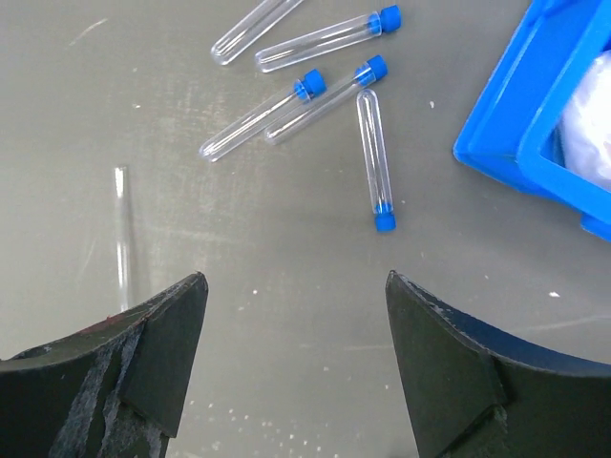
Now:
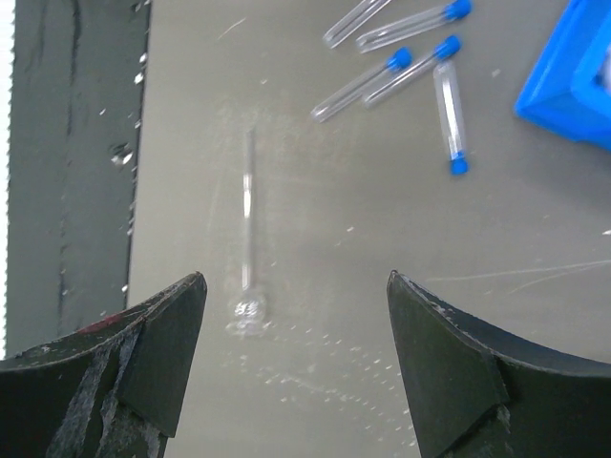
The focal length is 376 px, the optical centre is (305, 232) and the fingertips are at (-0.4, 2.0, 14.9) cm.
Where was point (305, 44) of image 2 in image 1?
[188, 57]
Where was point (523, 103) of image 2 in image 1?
[463, 148]
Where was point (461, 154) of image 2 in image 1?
[389, 206]
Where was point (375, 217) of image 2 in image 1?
[285, 277]
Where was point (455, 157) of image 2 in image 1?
[382, 211]
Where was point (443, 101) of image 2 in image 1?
[367, 140]
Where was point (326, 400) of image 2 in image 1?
out of view
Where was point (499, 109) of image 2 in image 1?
[436, 149]
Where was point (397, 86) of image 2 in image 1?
[309, 119]
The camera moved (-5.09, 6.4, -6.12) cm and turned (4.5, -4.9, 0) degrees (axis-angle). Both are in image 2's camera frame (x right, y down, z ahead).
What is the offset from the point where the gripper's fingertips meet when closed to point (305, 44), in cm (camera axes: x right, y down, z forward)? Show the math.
In image 1: (188, 57)
Lens distortion: small
With the camera's turn undone = (188, 57) rotated by (-4.5, 4.9, 0) degrees = (226, 95)
Parallax in x = 226 − 305 = -79 px
Pixels from centre = 226 − 305 = -79 px
Depth = (focal length × move right − pixels from centre × move ahead) ÷ parallax = (376 × (-5.09) − (-79) × (-6.12)) ÷ (-79) = (-1913.84 − 483.48) ÷ (-79) = -2397.32 ÷ (-79) = 30.3 cm
Right of the camera = (x − centre x) × depth ÷ focal length = (305 − 305) × 30.3 ÷ 376 = 0.0 cm
Down from the camera = (y − centre y) × depth ÷ focal length = (44 − 232) × 30.3 ÷ 376 = -15.2 cm
Offset = (right, down, depth) − fingertips = (0.0, -15.2, 30.3) − (-0.4, 2.0, 14.9) = (0.4, -17.2, 15.4) cm
Between the fingers? no
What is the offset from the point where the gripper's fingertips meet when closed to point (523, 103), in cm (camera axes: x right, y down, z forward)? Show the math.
In image 1: (463, 148)
Lens distortion: small
With the camera's turn undone = (463, 148) rotated by (-4.5, 4.9, 0) degrees = (500, 176)
Parallax in y = 176 − 103 = 73 px
Pixels from centre = 176 − 232 = -56 px
Depth = (focal length × move down − pixels from centre × move ahead) ÷ parallax = (376 × 6.4 − (-56) × (-6.12)) ÷ 73 = (2406.4 − 342.72) ÷ 73 = 2063.68 ÷ 73 = 28.3 cm
Right of the camera ≈ 16.6 cm
Down from the camera ≈ -9.9 cm
Offset = (right, down, depth) − fingertips = (16.6, -9.9, 28.3) − (-0.4, 2.0, 14.9) = (17.0, -11.9, 13.4) cm
Between the fingers? no
